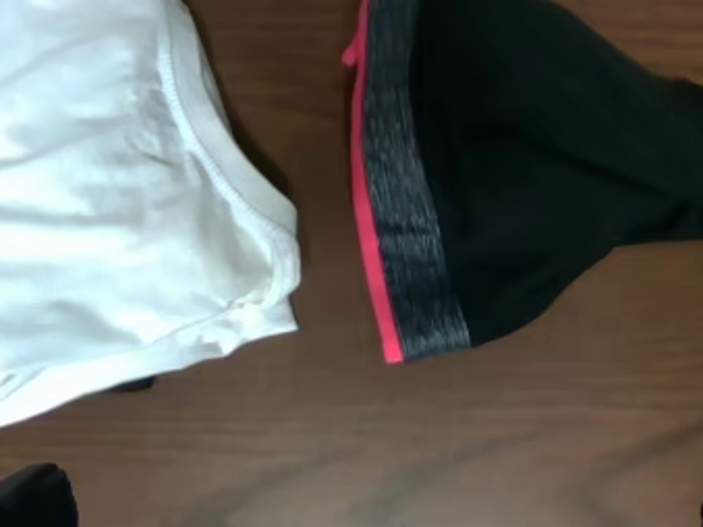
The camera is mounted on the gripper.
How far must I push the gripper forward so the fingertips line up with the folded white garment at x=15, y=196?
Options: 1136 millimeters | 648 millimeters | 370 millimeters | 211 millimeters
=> 211 millimeters
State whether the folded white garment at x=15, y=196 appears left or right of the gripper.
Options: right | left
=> left
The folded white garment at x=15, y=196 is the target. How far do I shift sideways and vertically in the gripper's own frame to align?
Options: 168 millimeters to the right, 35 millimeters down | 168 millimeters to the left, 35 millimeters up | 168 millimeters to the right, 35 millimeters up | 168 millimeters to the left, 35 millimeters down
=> 168 millimeters to the left, 35 millimeters down
